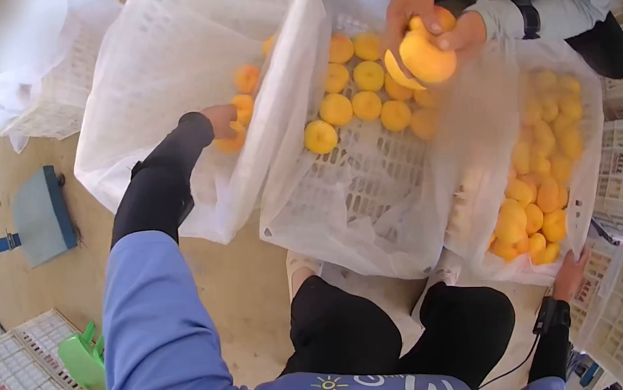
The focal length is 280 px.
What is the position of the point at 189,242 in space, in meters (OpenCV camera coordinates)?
(-0.330, 0.134, 0.697)

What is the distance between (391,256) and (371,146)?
262mm

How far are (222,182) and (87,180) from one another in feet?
0.849

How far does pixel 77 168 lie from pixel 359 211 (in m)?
0.617

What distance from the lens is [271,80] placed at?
359 millimetres

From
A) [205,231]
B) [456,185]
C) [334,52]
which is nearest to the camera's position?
[205,231]

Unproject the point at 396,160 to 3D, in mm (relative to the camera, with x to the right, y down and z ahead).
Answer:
(204, -80, 640)

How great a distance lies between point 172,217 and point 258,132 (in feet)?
0.529

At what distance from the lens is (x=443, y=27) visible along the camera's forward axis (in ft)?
0.815

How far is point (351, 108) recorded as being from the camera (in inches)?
23.57

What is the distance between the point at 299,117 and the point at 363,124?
17.7 cm

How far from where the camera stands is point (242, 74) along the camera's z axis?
0.594 m

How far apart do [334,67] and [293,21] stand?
25.7 centimetres

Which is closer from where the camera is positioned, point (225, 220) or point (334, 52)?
point (225, 220)

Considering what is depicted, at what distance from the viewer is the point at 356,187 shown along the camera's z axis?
0.648 meters

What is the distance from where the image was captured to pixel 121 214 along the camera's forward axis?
25.5 centimetres

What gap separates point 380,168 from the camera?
64.4cm

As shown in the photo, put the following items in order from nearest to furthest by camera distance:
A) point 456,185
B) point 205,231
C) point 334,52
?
point 205,231
point 456,185
point 334,52

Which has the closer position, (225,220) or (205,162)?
(225,220)

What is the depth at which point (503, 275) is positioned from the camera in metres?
0.384

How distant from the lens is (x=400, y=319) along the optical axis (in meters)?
0.699

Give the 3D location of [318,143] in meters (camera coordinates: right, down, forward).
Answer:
(0.016, -0.114, 0.608)
